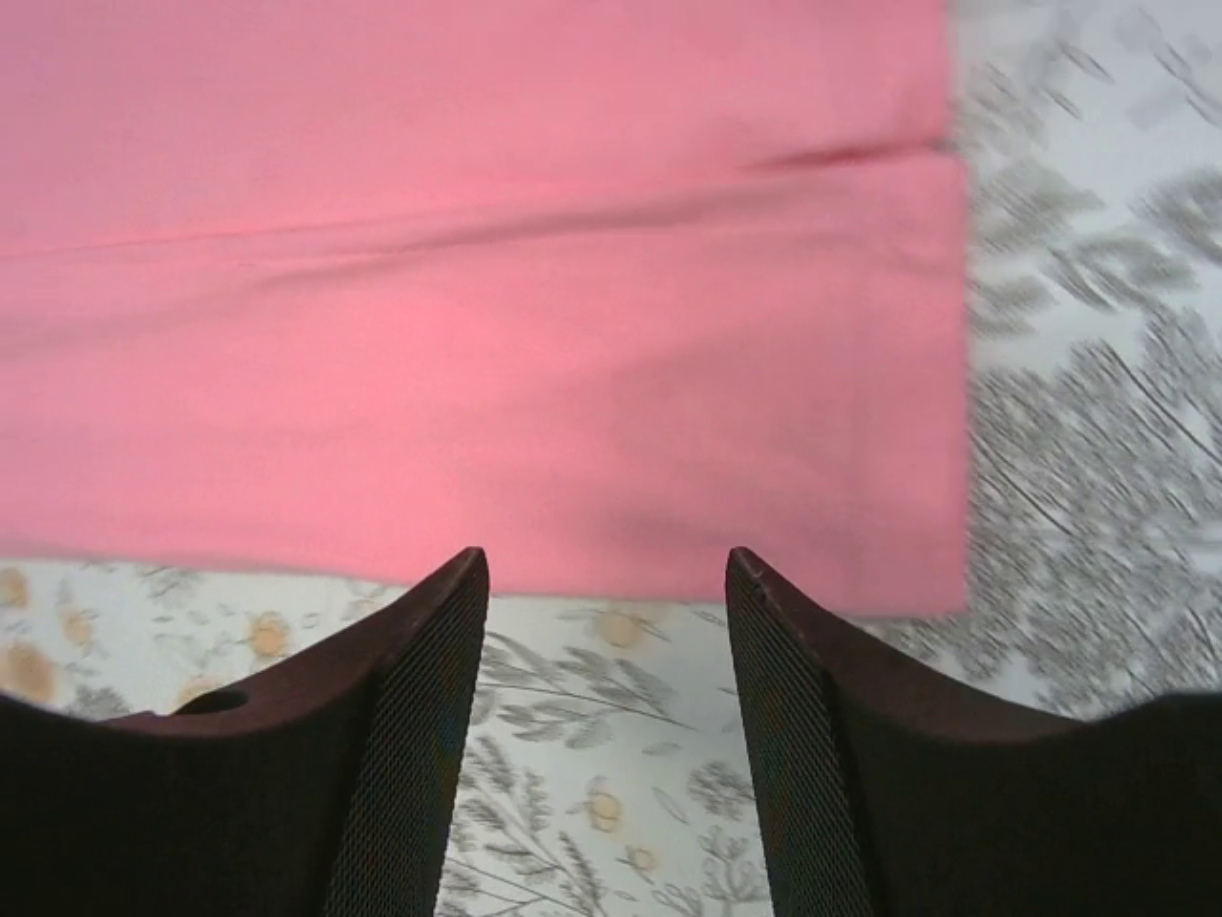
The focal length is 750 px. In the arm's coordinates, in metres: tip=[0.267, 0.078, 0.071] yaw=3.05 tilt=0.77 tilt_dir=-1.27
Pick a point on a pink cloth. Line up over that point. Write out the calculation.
Pink cloth: at (569, 287)
Going straight down, the gripper lands at: (684, 502)
Error right in the image: about -0.031 m
Error up in the image: about 0.057 m
Image right, in the arm's axes = (cos(yaw), sin(yaw)) = (cos(3.05), sin(3.05)) = (-0.996, 0.091)
Image up, in the arm's axes = (-sin(yaw), cos(yaw)) = (-0.091, -0.996)
Move = error right * image right + error up * image up = -0.031 * (-0.996, 0.091) + 0.057 * (-0.091, -0.996) = (0.026, -0.060) m
Goal = tip + move = (0.267, 0.078) + (0.026, -0.060) = (0.293, 0.018) m
Distance to move = sqrt(0.026^2 + (-0.060)^2) = 0.065 m
Lined up before moving (within 0.02 m)? 0.065 >= 0.02, so no
